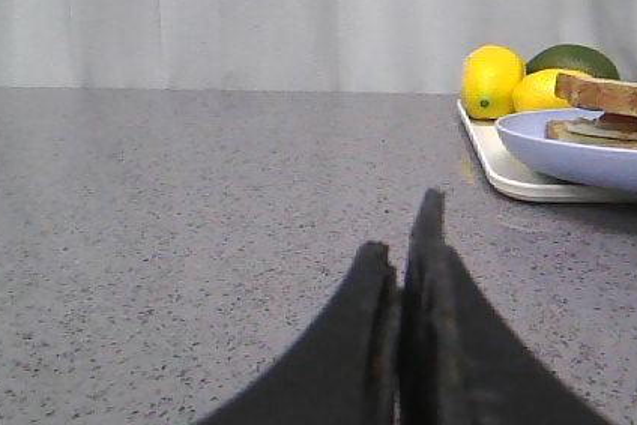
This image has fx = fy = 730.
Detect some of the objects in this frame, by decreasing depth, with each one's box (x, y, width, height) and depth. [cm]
yellow lemon: [460, 45, 64, 75]; 65.9 cm
yellow lemon: [512, 69, 74, 42]; 63.0 cm

